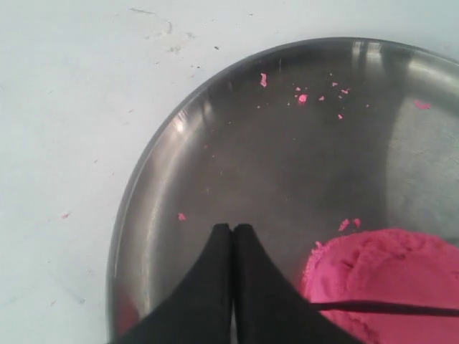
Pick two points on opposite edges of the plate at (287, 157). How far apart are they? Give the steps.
Physical span ≈ 12.2 cm
Edge pixels: (245, 58), (302, 267)
Span in the image = √((302 − 245)² + (267 − 58)²) = 217 px
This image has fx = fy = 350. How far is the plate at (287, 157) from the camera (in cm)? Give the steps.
Depth = focal length × physical span / span in the image = 350 × 12.2 / 217 = 19.7 cm
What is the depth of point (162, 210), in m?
0.172
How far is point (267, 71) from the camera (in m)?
0.214
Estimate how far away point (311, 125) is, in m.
0.207
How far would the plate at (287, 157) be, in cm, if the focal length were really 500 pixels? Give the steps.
Depth = focal length × physical span / span in the image = 500 × 12.2 / 217 = 28.1 cm
